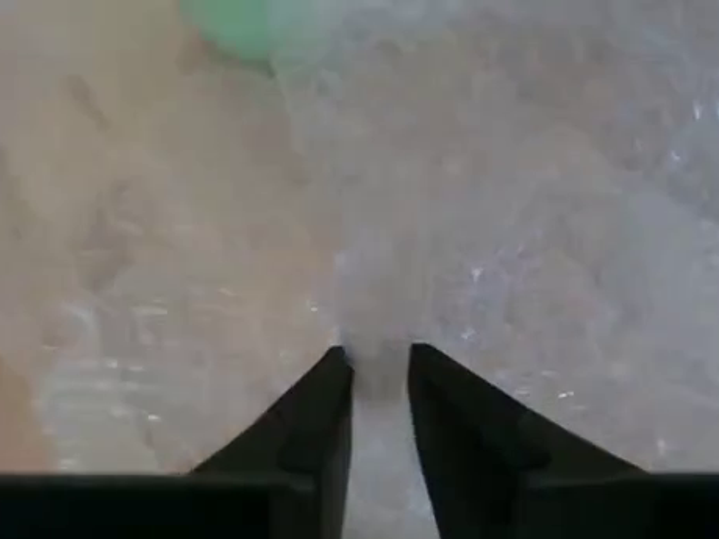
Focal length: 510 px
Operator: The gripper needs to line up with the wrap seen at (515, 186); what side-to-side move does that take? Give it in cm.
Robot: 5.0 cm to the right
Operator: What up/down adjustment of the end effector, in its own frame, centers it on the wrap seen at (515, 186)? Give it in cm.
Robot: 2.5 cm up
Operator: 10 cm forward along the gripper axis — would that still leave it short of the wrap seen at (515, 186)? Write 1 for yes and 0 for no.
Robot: 0
